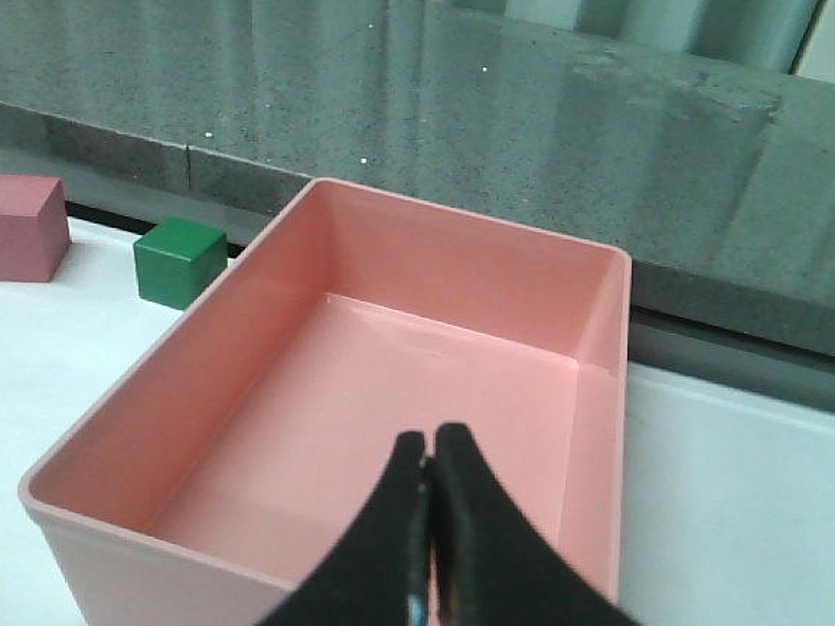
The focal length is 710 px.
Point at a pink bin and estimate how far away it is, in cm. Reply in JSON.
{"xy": [380, 315], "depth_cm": 56.5}
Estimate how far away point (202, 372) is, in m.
0.41
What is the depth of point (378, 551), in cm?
7.8
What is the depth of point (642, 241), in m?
0.54
